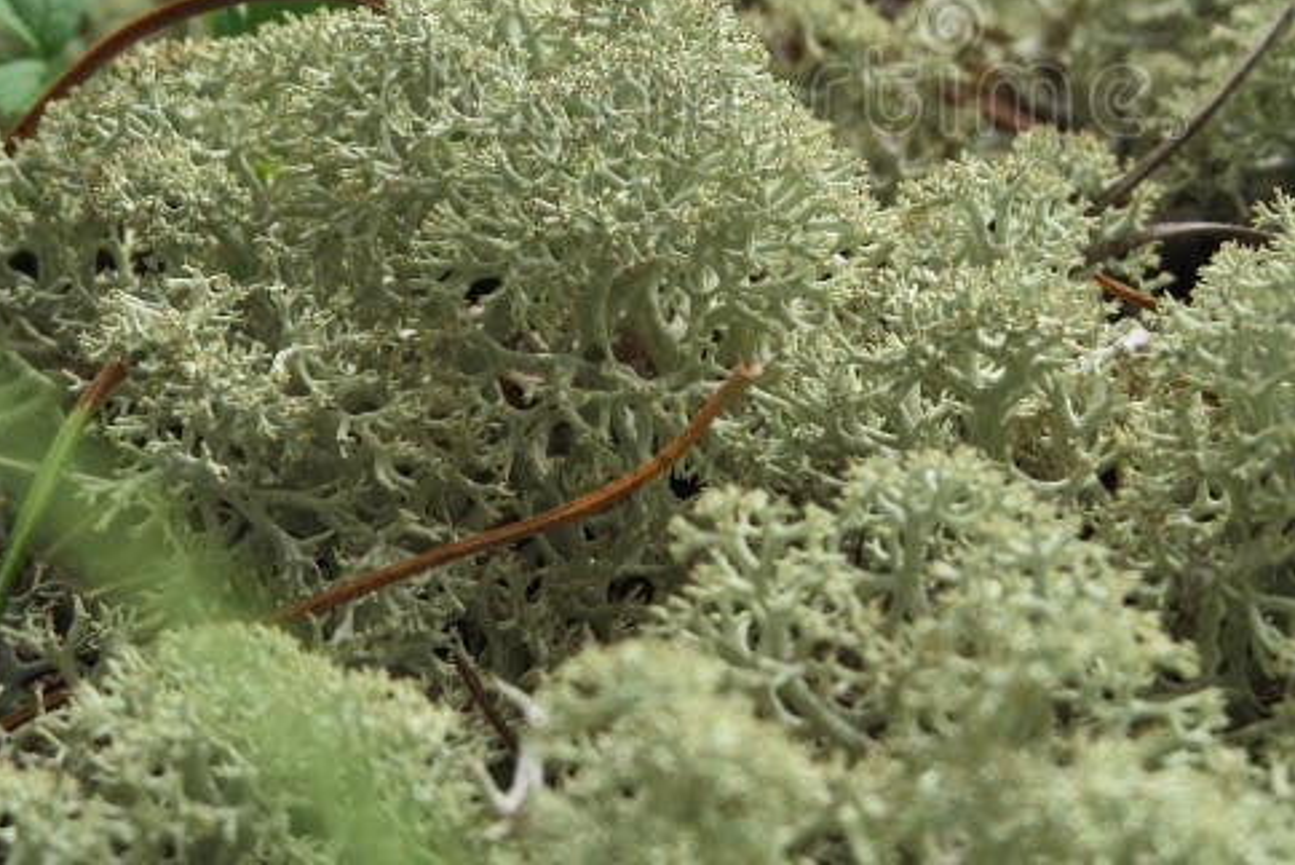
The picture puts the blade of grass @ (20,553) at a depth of 0.24 m.
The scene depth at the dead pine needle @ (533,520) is 0.24 m.
